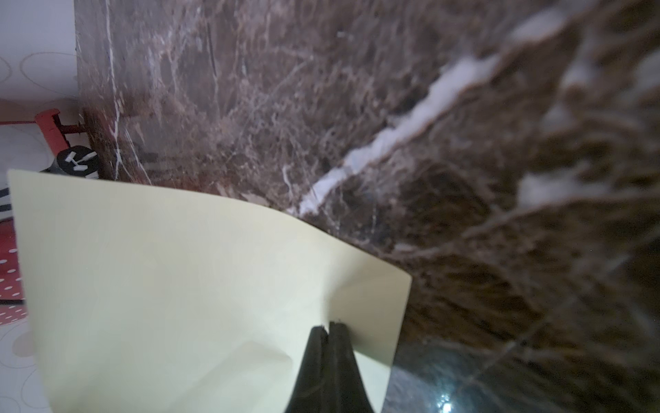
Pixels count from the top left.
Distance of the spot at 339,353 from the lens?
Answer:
Around 8 cm
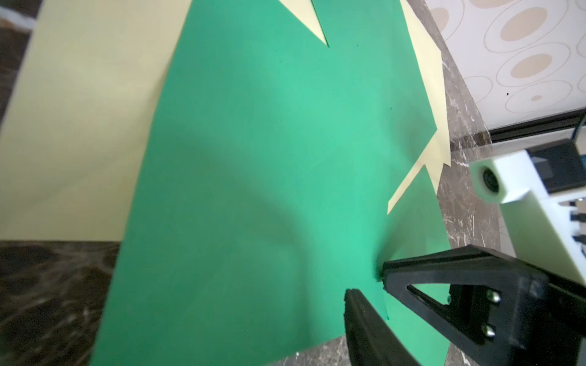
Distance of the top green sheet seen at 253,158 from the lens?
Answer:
Around 11 cm
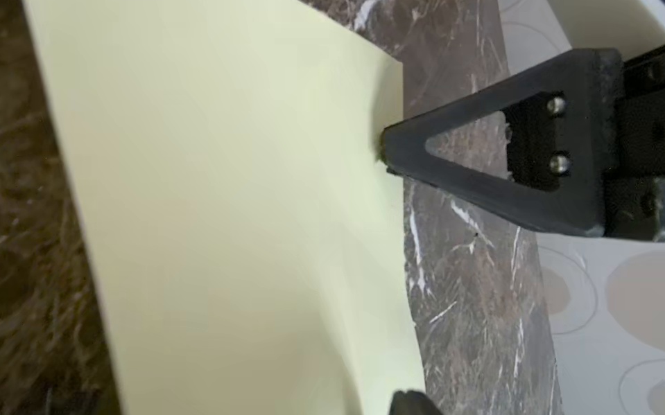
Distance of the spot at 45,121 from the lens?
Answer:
Around 9 cm
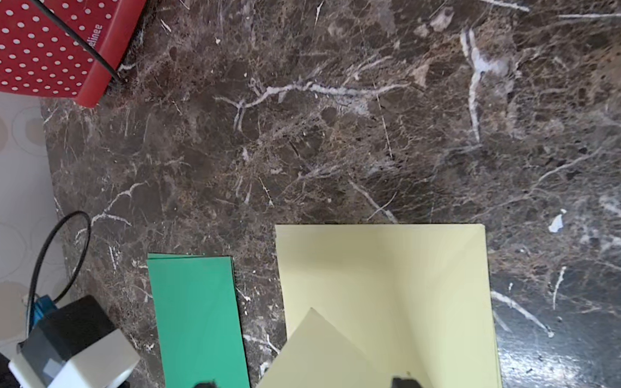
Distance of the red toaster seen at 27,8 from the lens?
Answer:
Around 39 cm
